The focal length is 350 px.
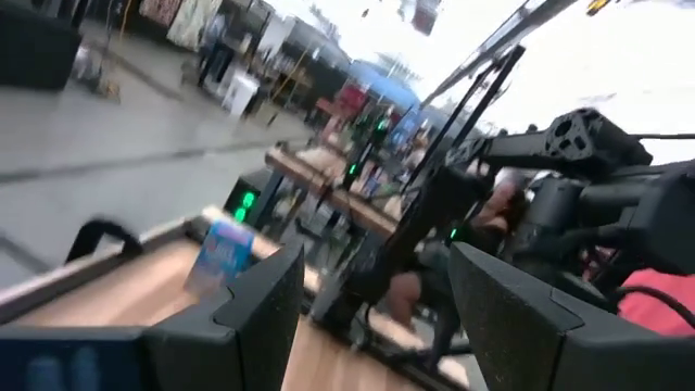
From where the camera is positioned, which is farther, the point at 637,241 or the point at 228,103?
the point at 228,103

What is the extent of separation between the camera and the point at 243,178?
2230 mm

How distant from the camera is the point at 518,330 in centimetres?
7.2

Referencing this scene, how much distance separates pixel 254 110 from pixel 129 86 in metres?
1.797

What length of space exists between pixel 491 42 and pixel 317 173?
219.6cm

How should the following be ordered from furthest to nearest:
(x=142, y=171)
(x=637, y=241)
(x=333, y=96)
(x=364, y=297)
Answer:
(x=333, y=96) → (x=142, y=171) → (x=364, y=297) → (x=637, y=241)

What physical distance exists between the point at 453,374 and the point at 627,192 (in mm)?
696

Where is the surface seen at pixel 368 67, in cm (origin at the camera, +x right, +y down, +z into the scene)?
(27.8, -190.7, 513.0)

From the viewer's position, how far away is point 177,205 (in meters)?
2.590

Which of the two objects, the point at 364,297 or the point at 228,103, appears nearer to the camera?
the point at 364,297

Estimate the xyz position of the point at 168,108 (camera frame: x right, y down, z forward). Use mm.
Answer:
(-2290, -1147, 4434)

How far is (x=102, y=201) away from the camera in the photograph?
2155mm

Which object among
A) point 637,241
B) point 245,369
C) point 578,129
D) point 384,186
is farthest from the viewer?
point 384,186

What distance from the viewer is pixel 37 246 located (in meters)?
1.623

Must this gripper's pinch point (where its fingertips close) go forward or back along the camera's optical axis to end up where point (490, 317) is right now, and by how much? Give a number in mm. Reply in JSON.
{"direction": "back", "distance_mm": 27}

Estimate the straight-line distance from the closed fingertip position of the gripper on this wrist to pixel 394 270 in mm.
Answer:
557

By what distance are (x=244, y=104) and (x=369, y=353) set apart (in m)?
5.358

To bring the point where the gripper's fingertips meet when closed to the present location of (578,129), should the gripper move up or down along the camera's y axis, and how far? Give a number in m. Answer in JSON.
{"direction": "up", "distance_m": 0.082}

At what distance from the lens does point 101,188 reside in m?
2.268

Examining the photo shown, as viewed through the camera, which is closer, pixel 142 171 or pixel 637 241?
pixel 637 241

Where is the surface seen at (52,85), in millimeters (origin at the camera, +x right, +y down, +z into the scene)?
(-2544, -971, 2984)

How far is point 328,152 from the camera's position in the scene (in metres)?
2.417

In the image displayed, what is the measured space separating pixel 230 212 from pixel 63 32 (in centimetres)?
222.4

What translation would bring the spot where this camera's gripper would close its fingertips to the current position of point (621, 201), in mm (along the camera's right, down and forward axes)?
(187, -17, 143)

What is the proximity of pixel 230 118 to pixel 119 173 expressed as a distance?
3.093 meters

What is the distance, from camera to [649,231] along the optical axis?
228 mm

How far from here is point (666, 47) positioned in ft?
9.756
